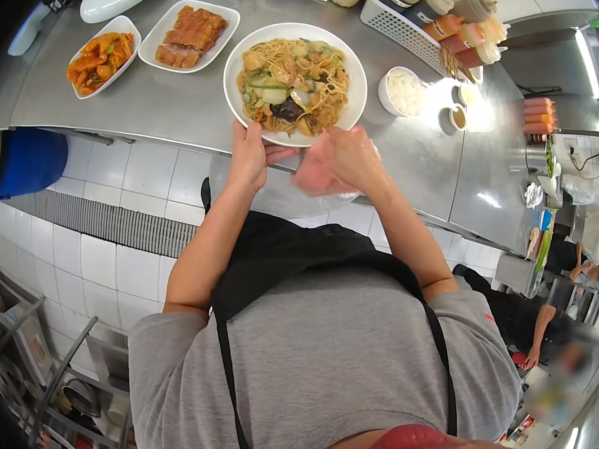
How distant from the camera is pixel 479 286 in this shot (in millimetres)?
1550

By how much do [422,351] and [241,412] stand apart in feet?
0.49

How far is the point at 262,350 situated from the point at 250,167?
0.22m

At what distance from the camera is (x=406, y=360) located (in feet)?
0.50

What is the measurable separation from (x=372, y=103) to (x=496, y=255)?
268.2cm

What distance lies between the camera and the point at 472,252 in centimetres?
186.6

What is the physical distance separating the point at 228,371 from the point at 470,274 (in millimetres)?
2184

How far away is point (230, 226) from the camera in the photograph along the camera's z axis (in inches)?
11.83

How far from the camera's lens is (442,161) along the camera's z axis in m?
0.47

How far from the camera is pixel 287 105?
309 millimetres

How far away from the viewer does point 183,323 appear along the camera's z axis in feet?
0.76

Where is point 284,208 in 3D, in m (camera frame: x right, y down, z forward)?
(-0.053, -0.058, 0.829)

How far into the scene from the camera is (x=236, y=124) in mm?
320

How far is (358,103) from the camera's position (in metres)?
0.35

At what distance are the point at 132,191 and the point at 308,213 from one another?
96.0 centimetres

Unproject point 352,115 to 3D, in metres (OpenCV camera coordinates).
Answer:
(0.084, -0.179, 0.348)

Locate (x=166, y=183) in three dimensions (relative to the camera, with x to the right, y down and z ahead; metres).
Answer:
(-0.686, -0.210, 1.058)

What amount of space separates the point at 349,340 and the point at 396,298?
0.234ft
